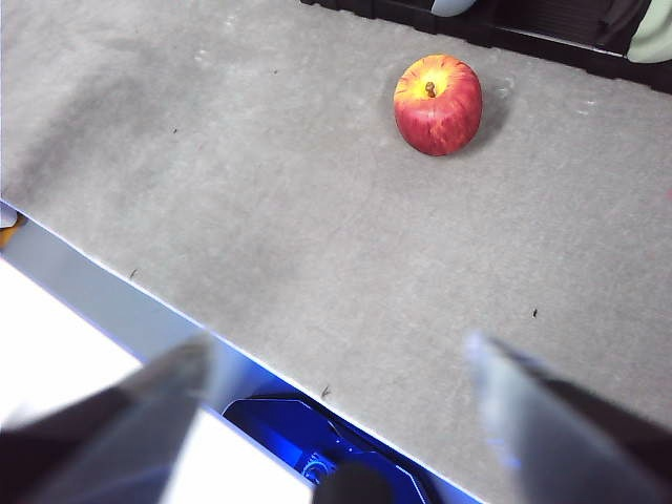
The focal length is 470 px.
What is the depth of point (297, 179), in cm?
43.5
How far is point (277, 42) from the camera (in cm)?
51.0
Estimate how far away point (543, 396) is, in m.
0.095
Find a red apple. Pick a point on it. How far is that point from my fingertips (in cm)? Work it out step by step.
Where the fingertips would meet: pixel (343, 341), depth ≈ 13.4 cm
Red apple: pixel (438, 105), depth ≈ 35.3 cm
Ahead = object depth - fingertip depth = 35.3 - 13.4 = 21.9 cm
Right of the fingertips ≈ 7.0 cm
Down from the fingertips ≈ -13.4 cm
Distance = √(ahead² + right² + down²) = √(21.9² + 7.0² + (-13.4)²) = 26.6 cm
